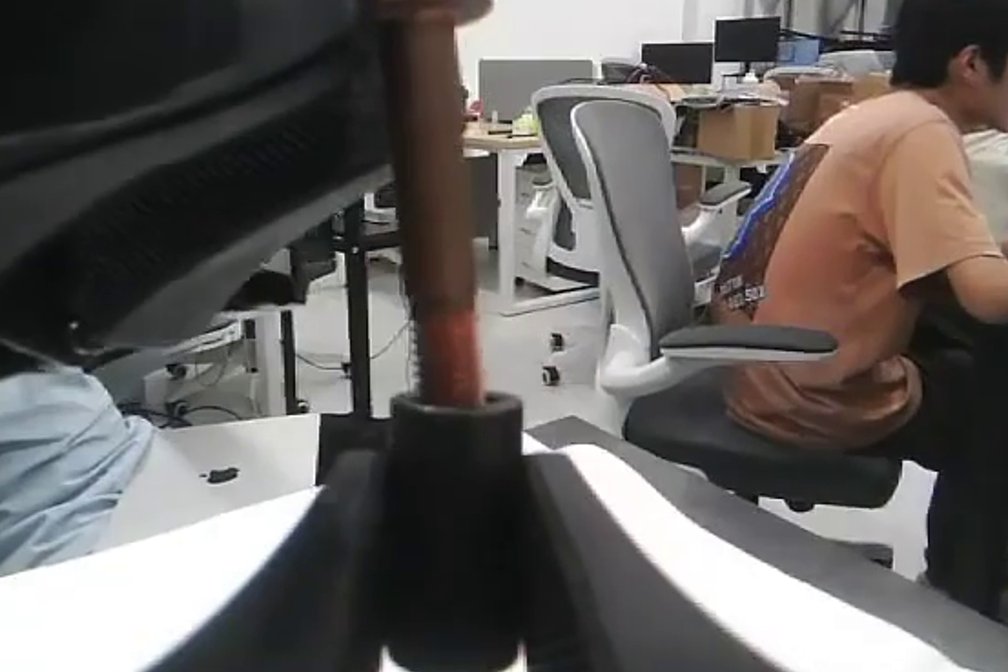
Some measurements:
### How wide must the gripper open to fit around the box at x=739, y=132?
10.8 in.

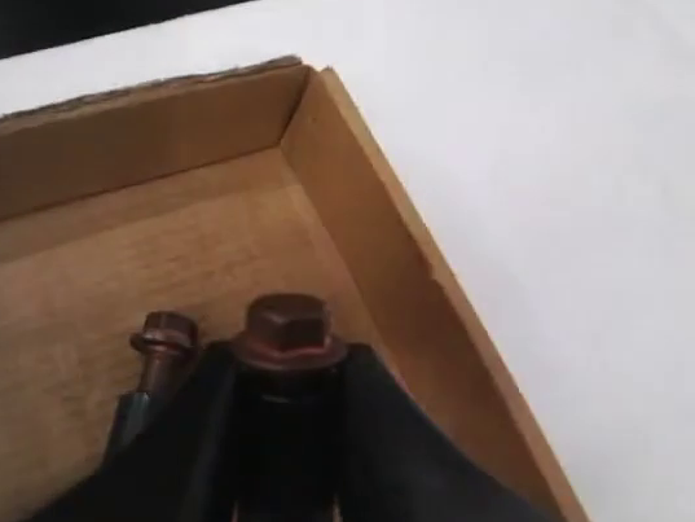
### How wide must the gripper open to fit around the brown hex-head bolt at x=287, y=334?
0.6 in.

